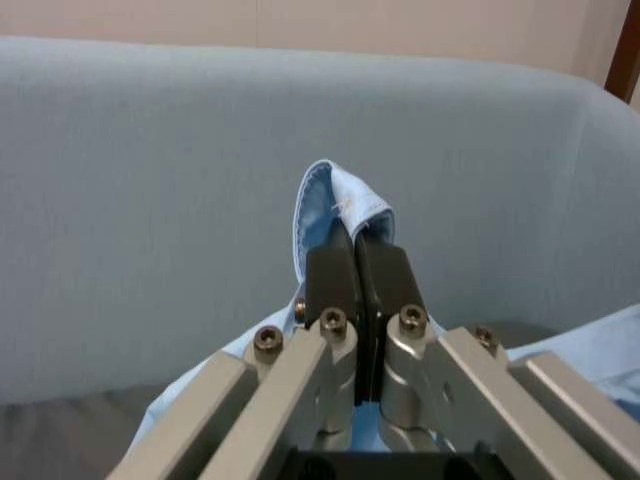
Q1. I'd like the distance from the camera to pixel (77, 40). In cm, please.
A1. 42.8 centimetres.

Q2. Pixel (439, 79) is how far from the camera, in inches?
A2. 20.5 inches.

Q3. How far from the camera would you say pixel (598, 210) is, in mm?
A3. 562 millimetres.

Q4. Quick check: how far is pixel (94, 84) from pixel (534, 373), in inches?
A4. 20.0 inches.

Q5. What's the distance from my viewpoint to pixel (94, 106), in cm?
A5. 41.4 centimetres.

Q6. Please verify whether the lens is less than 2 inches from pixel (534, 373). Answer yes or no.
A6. No.

